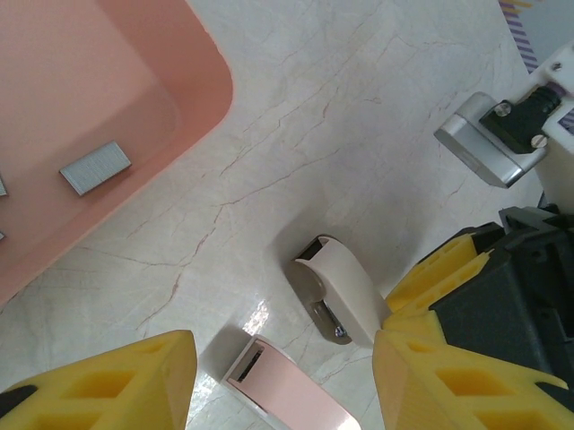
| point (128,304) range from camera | 14.9 cm |
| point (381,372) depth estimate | 8.7 cm |
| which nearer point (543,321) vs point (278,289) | point (543,321) |
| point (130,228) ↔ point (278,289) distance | 8.2 cm |
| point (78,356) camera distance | 13.7 cm |
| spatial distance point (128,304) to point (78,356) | 2.6 cm |
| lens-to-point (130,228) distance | 15.2 cm |
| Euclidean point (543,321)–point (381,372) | 9.3 cm |
